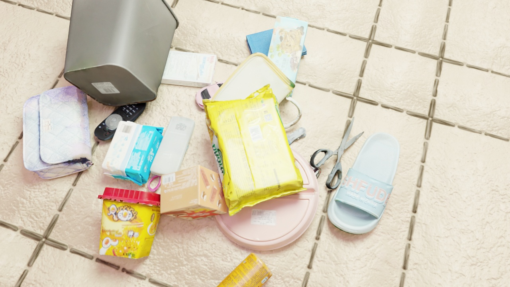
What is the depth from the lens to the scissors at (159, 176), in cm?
80.1
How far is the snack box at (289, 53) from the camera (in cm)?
84.8
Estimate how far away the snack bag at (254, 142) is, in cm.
71.9
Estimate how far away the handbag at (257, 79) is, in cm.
81.4
